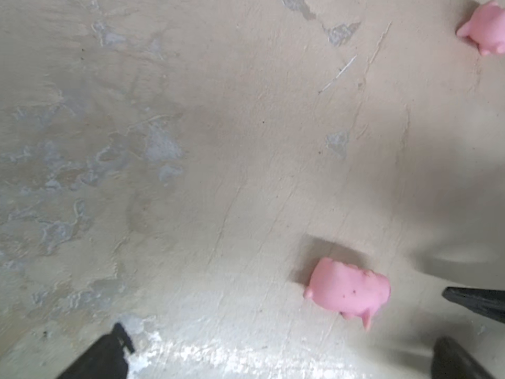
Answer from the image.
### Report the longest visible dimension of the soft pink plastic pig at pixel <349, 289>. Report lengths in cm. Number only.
4.1

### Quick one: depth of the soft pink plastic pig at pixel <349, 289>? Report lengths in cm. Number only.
19.3

